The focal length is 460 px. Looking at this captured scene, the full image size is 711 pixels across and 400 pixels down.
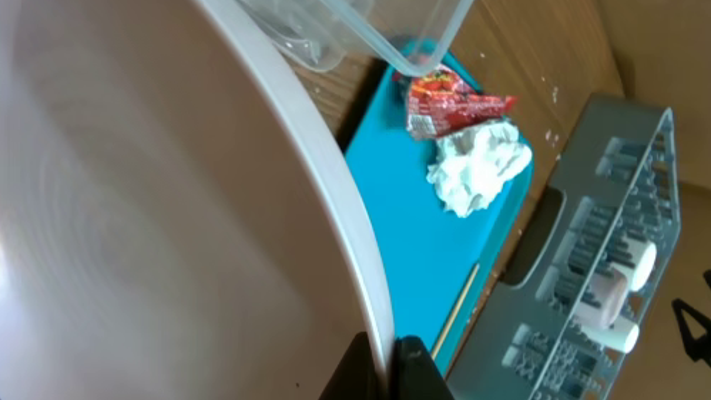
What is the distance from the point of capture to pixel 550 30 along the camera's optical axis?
0.517 metres

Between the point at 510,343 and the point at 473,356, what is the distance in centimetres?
5.2

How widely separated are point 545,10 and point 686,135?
19.63 inches

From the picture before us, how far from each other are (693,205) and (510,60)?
84.9cm

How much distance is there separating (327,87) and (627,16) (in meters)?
0.477

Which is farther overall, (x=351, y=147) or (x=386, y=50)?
(x=351, y=147)

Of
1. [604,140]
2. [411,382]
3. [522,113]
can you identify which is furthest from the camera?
[604,140]

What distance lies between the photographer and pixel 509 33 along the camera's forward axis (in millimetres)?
462

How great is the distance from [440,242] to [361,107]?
19.9 centimetres

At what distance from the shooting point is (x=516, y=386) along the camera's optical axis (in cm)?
56.2

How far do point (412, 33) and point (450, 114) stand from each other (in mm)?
154

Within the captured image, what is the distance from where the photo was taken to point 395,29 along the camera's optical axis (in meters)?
0.278

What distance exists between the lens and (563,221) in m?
0.611

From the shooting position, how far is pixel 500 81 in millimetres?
477

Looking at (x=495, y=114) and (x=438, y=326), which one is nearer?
(x=495, y=114)

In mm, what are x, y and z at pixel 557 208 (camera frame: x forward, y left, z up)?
(621, -280, -12)

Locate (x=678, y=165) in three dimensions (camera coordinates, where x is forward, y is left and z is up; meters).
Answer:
(0.923, -0.683, 0.072)

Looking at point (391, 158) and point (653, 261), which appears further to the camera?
point (653, 261)

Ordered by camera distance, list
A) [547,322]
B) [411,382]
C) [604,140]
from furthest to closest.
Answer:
[604,140], [547,322], [411,382]

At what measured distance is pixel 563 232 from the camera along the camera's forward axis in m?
0.605

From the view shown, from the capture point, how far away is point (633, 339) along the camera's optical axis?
82.0 centimetres

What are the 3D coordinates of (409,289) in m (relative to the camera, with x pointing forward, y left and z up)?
(0.475, -0.056, -0.092)

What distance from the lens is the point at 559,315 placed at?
1.861 feet
